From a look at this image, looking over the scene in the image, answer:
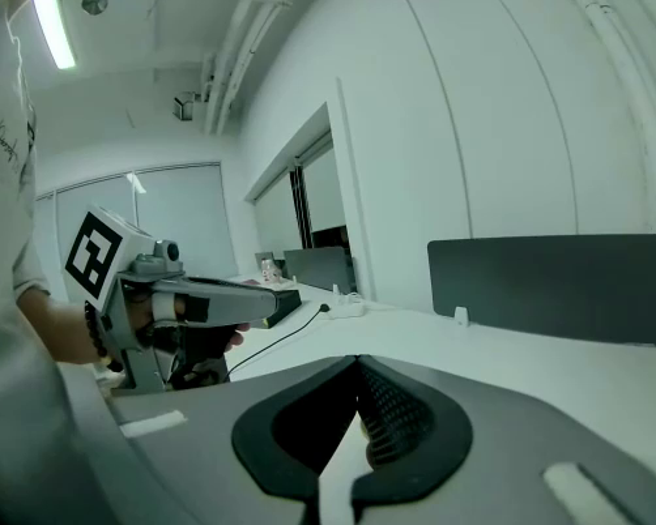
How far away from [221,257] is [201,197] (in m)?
0.87

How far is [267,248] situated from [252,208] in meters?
0.68

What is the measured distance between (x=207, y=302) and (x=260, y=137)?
2.21 metres

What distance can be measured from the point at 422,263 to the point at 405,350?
34.8 cm

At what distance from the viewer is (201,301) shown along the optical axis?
0.15 metres

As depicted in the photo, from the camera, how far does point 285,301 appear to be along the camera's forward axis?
35.26 inches

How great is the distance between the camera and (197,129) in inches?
91.67

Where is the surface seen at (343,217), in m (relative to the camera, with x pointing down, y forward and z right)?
(-0.297, 1.277, 0.095)

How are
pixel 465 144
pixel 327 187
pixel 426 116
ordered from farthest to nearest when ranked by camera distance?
pixel 327 187, pixel 426 116, pixel 465 144

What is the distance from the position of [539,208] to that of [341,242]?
110.0 cm

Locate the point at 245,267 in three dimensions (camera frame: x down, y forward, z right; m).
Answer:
(0.065, 2.757, -1.180)

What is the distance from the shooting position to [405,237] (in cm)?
71.3

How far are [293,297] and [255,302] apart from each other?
2.642ft

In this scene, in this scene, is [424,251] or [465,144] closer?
[465,144]

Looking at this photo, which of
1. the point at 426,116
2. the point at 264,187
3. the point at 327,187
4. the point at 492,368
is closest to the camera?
the point at 492,368

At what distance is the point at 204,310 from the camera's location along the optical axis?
147 millimetres

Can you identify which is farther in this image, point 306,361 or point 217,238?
point 217,238

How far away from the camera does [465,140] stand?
443mm

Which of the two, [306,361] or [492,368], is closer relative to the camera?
[492,368]

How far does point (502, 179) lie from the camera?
15.41 inches

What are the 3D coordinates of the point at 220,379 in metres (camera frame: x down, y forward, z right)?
(1.088, 1.634, -1.040)

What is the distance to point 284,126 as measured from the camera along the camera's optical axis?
133.4 centimetres

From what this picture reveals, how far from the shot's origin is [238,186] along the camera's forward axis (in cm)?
267.2
